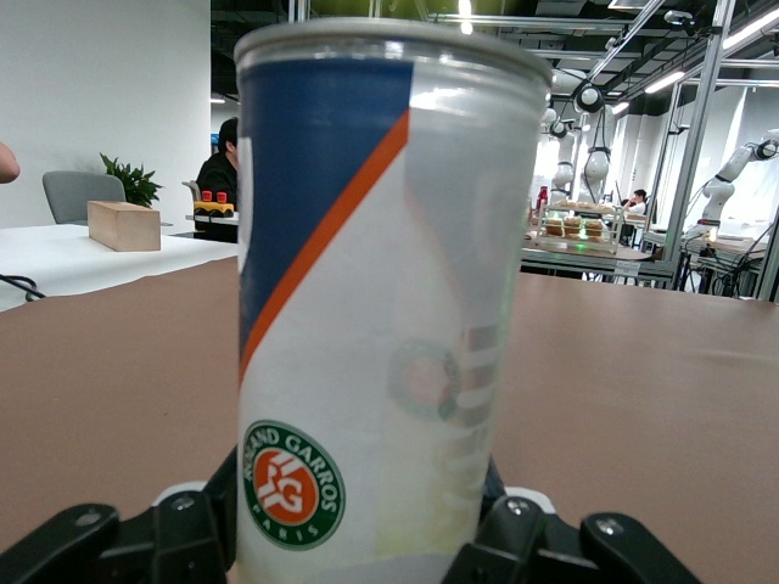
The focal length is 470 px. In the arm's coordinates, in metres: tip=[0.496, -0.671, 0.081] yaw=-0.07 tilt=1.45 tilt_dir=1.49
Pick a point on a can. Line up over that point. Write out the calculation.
Can: pixel (379, 305)
Going straight down, the gripper lands: below the picture
Gap right in the picture ≈ 0.002 m
Gap up in the picture ≈ -0.062 m (measured in the arm's xy plane; from this camera angle, the point appears above the landing spot)
Picture right, in the arm's axes = (cos(yaw), sin(yaw)) = (cos(-0.07), sin(-0.07)) = (0.998, -0.070)
Picture up, in the arm's axes = (-sin(yaw), cos(yaw)) = (0.070, 0.998)
Move = gap right × picture right + gap up × picture up = 0.002 × (0.998, -0.070) + (-0.062) × (0.070, 0.998) = (-0.002, -0.062) m
Goal = tip + move = (0.496, -0.671) + (-0.002, -0.062) = (0.494, -0.733) m
Distance to move = √((-0.002)² + (-0.062)²) = 0.062 m
Lined up before moving (within 0.02 m)? 0.062 ≥ 0.02, so no
